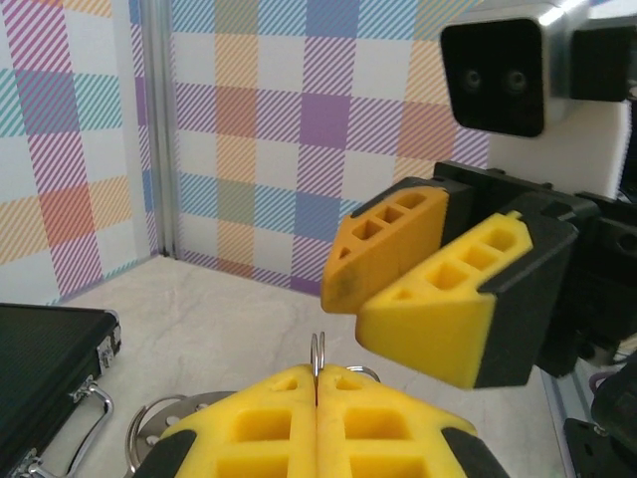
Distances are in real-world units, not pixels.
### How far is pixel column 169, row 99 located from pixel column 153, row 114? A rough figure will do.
about 0.04m

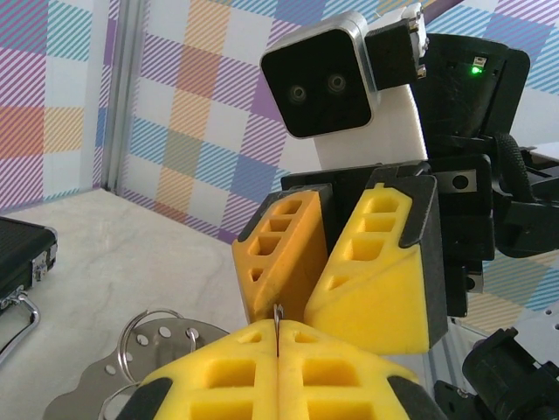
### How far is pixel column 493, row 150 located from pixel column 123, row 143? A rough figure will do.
about 0.77m

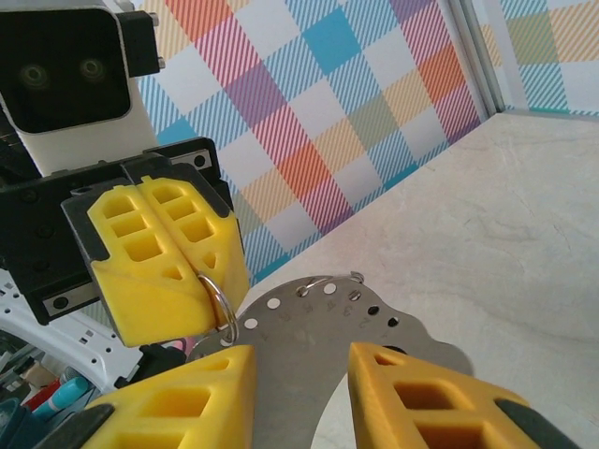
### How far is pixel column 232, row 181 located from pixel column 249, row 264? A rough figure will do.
about 0.18m

